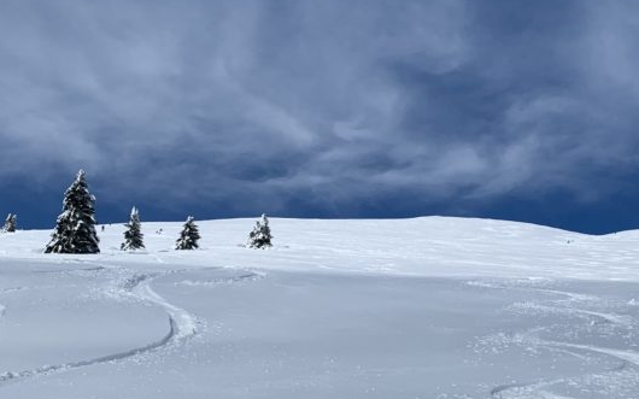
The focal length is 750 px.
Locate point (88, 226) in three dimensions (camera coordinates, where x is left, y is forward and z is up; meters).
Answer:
(14.97, 52.99, -1.96)

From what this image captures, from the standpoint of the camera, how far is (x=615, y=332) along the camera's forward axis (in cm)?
1235

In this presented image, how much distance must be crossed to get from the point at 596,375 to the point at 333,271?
66.4ft

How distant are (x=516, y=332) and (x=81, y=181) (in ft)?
151

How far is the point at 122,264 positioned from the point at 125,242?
115ft

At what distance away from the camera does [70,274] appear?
22.5 meters

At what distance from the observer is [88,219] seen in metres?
53.2

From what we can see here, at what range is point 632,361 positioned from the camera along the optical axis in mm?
9331

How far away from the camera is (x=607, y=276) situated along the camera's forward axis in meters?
30.2

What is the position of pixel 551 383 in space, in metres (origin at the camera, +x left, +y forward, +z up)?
(-2.52, 7.79, -2.01)

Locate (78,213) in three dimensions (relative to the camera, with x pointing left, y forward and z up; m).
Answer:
(15.55, 53.05, -1.17)

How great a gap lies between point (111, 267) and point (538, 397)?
21.6 meters

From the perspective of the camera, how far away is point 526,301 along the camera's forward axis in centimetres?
1774

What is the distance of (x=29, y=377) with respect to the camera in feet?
26.7

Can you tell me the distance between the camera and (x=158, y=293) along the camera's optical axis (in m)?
18.7

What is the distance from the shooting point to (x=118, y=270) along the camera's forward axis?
82.2 ft
